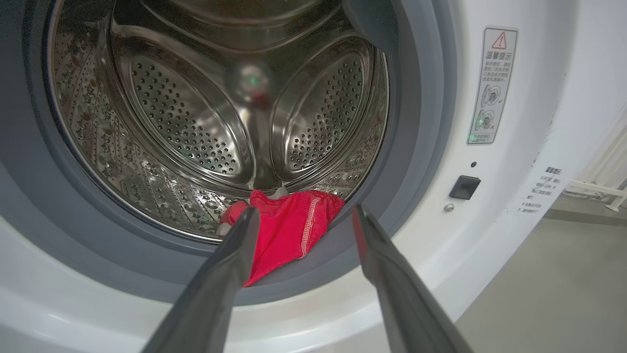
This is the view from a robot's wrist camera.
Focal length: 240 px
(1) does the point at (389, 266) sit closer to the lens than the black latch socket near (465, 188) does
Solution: yes
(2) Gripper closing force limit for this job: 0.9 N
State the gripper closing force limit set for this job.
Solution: The gripper closing force limit is 0.9 N.
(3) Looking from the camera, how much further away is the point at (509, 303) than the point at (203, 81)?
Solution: 23.7 cm
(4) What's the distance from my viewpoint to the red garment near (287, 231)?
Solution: 24.3 cm
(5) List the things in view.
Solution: In view are a washing machine with a metal drum and grey door seal, a red cloth item, a label with a warning triangle, a small black latch socket, two gripper fingers and a grey floor.
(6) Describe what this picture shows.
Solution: A gripper with two dark fingers is in front of an open front-loading washing machine, with a red piece of fabric lying at the lower edge of its metal drum.
